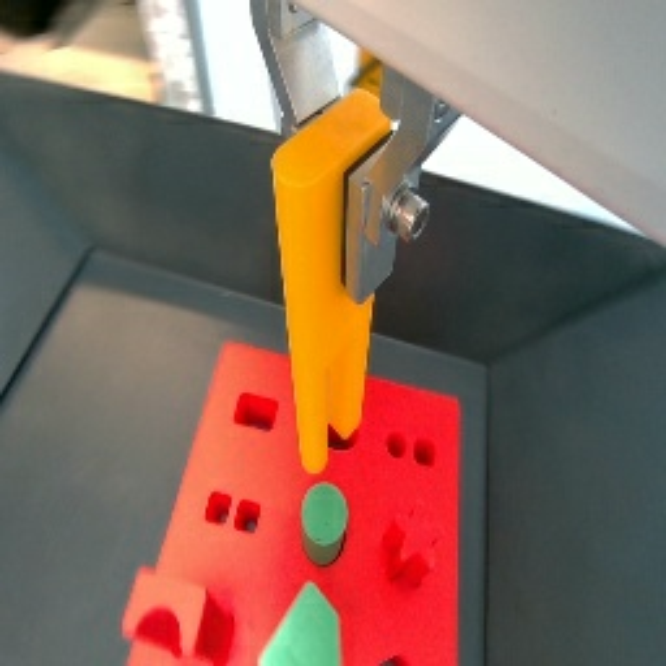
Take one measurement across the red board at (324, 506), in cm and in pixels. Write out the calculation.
Actual span: about 23.1 cm
Opposite edges: (177, 504), (455, 508)
Span in the image = sqrt((455 - 177)^2 + (508 - 504)^2) = 278 px
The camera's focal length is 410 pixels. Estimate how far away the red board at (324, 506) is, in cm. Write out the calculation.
Depth = focal length * actual span / span in the image = 410 * 23.1 / 278 = 34.1 cm
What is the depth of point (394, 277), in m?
0.429
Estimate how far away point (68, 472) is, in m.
0.386
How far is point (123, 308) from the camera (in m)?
0.469
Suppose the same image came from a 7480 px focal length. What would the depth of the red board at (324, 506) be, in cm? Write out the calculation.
Depth = focal length * actual span / span in the image = 7480 * 23.1 / 278 = 621.5 cm
